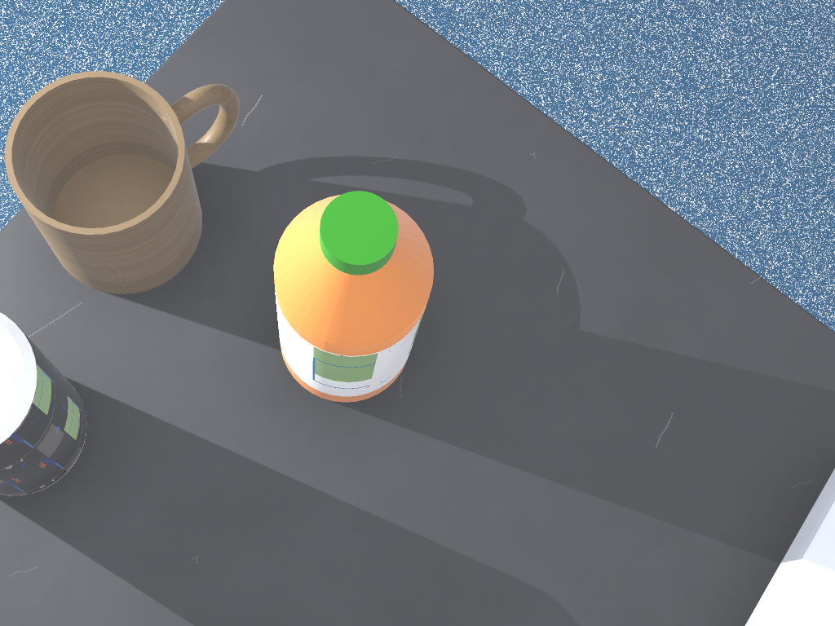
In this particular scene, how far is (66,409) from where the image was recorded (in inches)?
21.35

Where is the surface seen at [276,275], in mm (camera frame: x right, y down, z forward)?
(-59, -16, 499)

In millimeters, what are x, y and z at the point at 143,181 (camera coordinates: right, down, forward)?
(-144, -69, 629)

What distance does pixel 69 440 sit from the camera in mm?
559

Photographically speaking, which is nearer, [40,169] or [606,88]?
[40,169]

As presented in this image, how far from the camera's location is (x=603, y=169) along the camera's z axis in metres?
0.659

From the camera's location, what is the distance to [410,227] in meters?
0.502

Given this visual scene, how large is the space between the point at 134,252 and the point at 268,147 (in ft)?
0.384

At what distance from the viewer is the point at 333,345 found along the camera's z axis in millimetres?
498

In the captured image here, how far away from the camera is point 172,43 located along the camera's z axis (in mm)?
1381

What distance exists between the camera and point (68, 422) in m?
0.550

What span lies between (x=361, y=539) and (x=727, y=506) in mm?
189

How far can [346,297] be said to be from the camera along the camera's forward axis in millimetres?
478

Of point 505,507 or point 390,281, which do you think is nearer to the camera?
point 390,281

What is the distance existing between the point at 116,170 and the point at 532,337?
0.776ft

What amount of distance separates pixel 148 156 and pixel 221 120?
0.054 metres

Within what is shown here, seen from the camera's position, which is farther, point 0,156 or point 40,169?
point 0,156

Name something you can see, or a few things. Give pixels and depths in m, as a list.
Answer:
- bottle (351,294): 0.476 m
